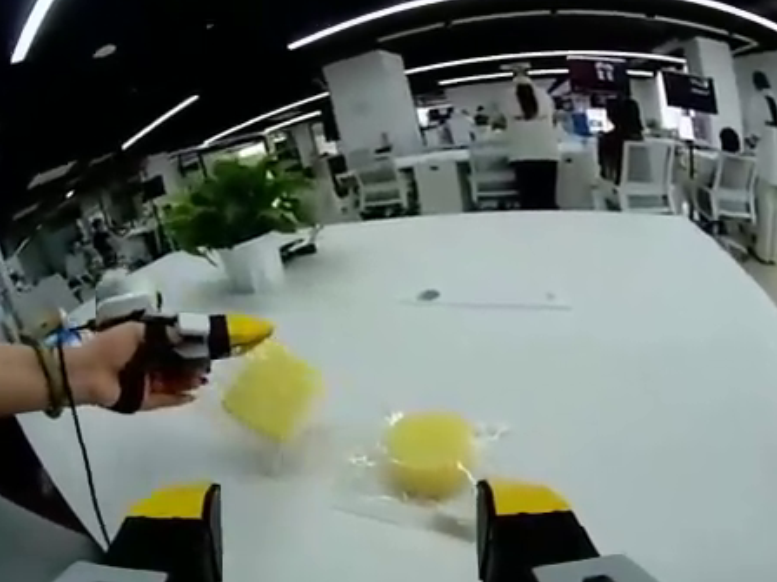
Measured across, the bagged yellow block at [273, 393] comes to 3.2 inches.
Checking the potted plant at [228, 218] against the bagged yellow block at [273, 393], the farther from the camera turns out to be the potted plant.
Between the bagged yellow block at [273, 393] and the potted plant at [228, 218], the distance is 19.7 inches.
